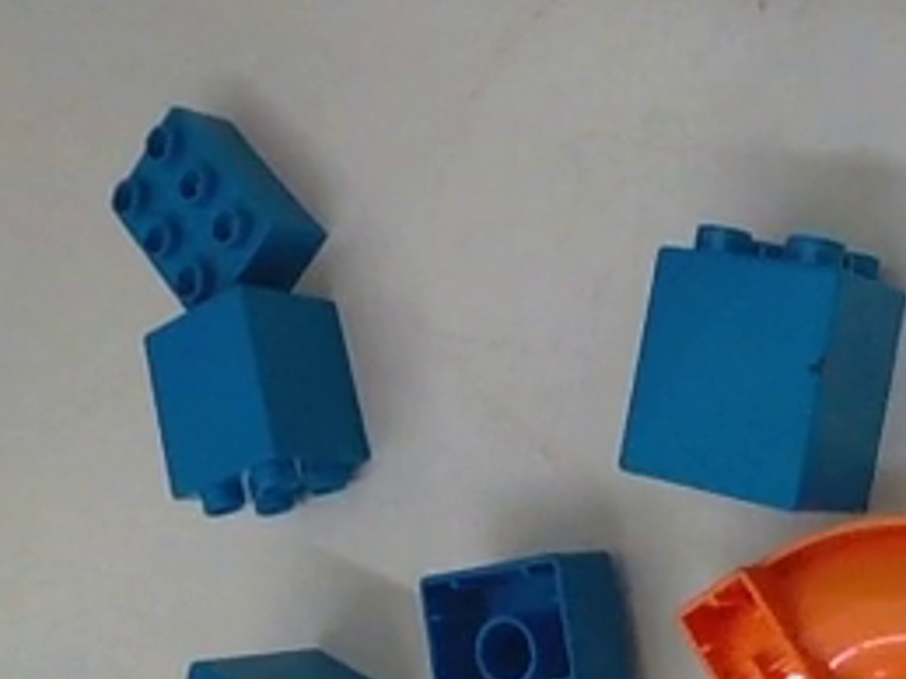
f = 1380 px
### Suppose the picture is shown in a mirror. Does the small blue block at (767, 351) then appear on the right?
no

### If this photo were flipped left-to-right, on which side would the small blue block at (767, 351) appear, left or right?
left

